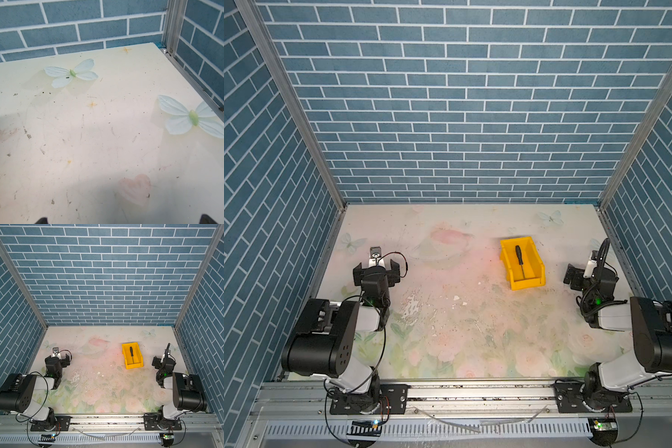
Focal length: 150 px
Measured at the fingertips, my distance to the printed butterfly at column 192, row 116 is 198 mm.
